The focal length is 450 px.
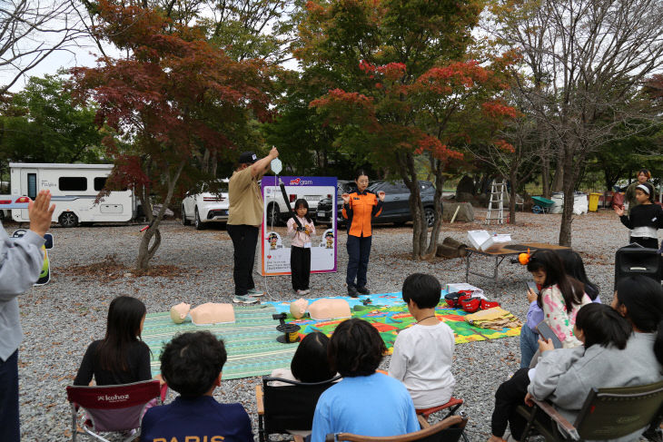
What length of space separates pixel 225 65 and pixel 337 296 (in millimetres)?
3828

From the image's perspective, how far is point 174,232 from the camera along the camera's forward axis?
1313cm

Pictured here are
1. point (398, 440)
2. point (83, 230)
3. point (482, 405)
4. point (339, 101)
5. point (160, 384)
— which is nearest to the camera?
point (398, 440)

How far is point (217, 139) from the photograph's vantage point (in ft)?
23.9

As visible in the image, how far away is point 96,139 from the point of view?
18.2 meters

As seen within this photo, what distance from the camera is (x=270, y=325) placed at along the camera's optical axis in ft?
15.9

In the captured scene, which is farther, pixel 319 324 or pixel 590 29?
pixel 590 29

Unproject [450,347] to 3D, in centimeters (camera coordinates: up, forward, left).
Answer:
(-67, 238, -63)

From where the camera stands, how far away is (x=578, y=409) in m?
2.02

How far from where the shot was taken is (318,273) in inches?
300

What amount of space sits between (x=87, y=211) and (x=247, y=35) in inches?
305

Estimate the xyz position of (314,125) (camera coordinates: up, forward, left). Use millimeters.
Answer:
(3159, 14914, 557)

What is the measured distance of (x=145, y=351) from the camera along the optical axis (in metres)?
2.41

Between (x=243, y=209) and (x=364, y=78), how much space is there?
12.2ft

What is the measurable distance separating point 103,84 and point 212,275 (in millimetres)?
3239

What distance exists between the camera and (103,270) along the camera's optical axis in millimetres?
7520

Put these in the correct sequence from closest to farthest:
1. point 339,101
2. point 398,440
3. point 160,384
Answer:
point 398,440 → point 160,384 → point 339,101

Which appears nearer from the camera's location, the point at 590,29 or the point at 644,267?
the point at 644,267

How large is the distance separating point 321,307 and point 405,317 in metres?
0.97

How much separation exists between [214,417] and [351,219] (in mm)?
4497

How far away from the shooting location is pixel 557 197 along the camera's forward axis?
2169 centimetres

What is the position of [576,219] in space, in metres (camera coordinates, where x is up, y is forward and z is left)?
(0.08, 18.61, -10.12)

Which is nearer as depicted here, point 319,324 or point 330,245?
point 319,324
